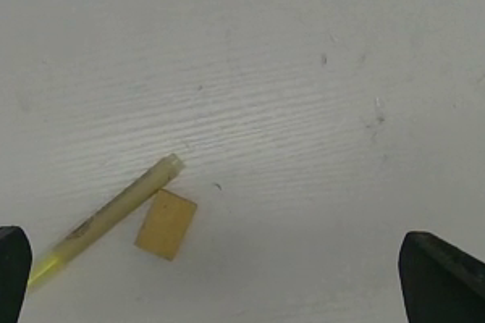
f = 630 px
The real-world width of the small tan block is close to 2.2cm.
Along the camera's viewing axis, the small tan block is 32.8cm out.
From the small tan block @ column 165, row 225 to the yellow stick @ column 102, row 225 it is 3.3cm.
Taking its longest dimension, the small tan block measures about 3.3cm.
